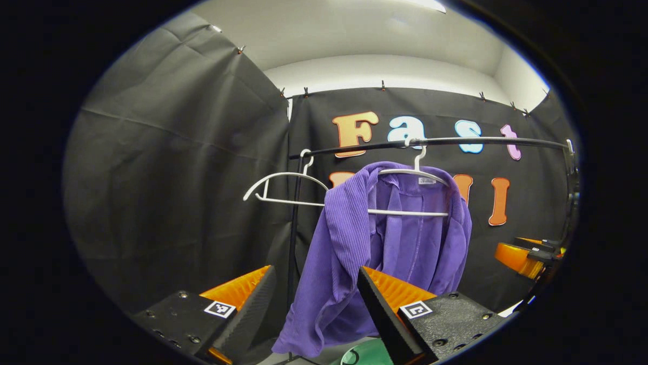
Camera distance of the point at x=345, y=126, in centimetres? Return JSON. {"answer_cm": 83.7}
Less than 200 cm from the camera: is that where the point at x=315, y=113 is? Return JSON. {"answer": true}
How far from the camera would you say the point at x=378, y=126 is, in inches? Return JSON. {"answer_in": 30.6}
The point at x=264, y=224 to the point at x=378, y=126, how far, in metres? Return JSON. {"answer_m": 0.762}
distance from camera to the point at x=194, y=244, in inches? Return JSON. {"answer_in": 15.6}
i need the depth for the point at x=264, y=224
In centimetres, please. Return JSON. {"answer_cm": 75.2}
